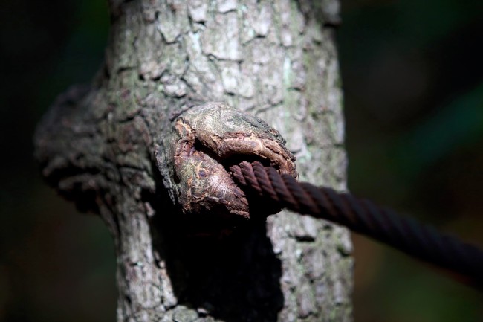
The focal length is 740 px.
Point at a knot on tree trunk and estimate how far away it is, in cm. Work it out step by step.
Location: (215, 157)
Edges: (195, 219), (242, 112)
Apparent span = sqrt((242 - 195)**2 + (219 - 112)**2) = 117 px
Real span ~ 7.0 cm
Distance = focal length * real span / apparent span = 740 * 7.0 / 117 = 44.3 cm
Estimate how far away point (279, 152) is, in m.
0.431
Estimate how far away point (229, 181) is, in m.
0.445
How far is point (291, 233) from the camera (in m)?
0.544
